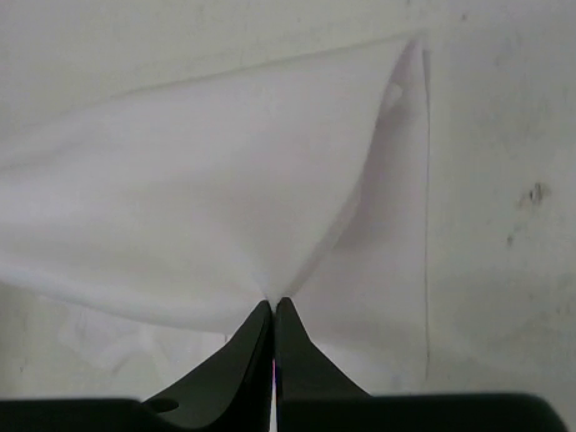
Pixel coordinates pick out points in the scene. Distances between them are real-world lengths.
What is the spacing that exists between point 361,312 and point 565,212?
0.092 meters

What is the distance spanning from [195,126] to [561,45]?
173 millimetres

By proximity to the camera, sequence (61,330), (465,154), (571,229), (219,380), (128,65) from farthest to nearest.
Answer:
(61,330), (128,65), (465,154), (571,229), (219,380)

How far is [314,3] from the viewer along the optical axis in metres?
0.243

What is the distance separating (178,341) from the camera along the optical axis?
0.302 metres

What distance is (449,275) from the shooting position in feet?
0.635

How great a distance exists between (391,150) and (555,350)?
10.0 cm

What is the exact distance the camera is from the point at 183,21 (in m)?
0.309

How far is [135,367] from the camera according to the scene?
33.4 cm

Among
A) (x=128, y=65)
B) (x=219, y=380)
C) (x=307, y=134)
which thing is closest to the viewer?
(x=219, y=380)

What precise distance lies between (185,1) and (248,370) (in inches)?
10.85

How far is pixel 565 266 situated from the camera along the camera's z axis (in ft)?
0.548

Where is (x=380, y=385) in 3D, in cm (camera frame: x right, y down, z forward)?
(4.1, 7.4, 21.1)

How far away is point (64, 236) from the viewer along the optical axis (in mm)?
268

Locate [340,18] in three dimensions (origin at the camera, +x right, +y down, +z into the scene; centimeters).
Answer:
(2.4, -9.1, 23.3)

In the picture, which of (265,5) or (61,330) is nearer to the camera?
(265,5)

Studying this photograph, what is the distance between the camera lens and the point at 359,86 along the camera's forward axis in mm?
222

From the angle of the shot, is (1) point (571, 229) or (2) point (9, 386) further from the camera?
(2) point (9, 386)

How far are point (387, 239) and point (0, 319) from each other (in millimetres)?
450

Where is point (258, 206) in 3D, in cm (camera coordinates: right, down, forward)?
(-1.4, -0.4, 23.5)

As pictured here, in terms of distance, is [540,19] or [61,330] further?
[61,330]

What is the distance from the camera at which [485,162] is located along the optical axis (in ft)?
0.612

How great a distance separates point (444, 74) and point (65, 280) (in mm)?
213
